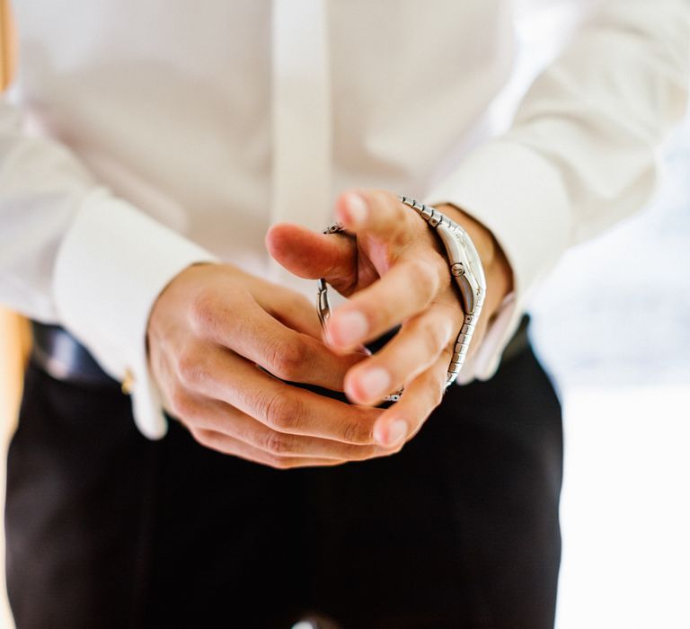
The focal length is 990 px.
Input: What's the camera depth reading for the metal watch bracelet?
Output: around 38.3 cm
